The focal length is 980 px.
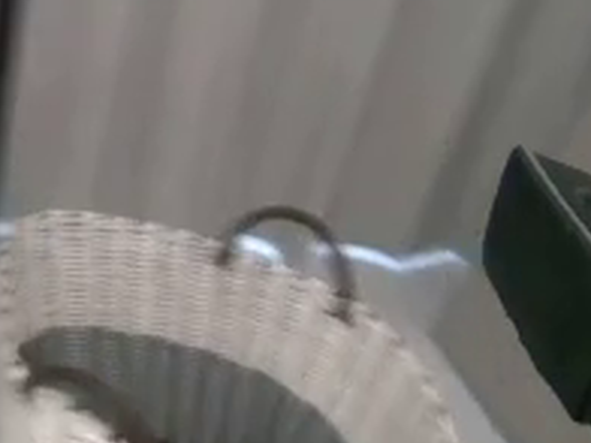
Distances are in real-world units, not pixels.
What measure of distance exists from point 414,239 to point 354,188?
19.9 centimetres

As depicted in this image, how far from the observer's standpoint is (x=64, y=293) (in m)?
1.043

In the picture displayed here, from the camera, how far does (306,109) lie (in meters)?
1.675

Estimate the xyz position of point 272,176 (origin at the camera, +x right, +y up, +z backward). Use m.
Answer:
(-0.046, 0.080, -1.736)

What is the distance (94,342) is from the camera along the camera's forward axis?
107.9 centimetres

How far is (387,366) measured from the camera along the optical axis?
3.167ft

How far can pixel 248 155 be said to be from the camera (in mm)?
1692

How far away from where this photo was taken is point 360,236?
1.889 meters

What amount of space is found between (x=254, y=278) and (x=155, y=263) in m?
0.108

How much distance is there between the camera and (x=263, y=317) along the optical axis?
3.376 feet

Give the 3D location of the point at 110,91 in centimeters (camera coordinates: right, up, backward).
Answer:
(-29.5, 20.8, -152.6)

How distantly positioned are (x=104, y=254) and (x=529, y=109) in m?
1.035

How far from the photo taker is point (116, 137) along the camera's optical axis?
158.1 centimetres

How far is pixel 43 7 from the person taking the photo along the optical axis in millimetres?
1402

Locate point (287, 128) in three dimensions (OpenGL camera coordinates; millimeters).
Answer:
(-20, 159, -1685)
